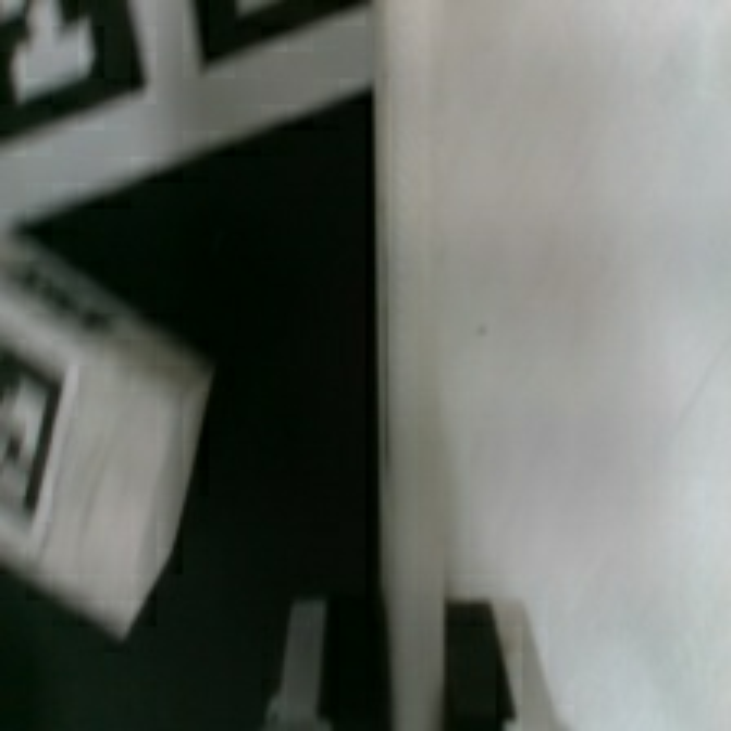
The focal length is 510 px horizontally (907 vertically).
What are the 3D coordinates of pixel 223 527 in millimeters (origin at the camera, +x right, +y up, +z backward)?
(-38, -25, -135)

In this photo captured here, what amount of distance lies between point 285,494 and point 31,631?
68mm

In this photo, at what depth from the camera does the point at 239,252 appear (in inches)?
5.18

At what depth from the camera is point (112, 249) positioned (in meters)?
0.129

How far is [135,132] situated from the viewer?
12.8cm

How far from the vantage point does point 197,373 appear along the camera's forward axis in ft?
0.427

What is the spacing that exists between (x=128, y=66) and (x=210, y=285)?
0.116ft

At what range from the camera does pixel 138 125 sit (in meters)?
0.128

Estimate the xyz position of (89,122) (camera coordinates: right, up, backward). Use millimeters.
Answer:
(-69, 33, -128)

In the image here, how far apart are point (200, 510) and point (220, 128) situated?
0.181 ft

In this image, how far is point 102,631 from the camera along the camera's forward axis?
134 mm

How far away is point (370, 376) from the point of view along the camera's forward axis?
13.6 cm

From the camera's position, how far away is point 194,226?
13.0cm

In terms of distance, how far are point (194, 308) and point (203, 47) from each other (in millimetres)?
37

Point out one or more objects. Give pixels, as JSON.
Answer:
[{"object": "tabletop", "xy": [572, 360]}]
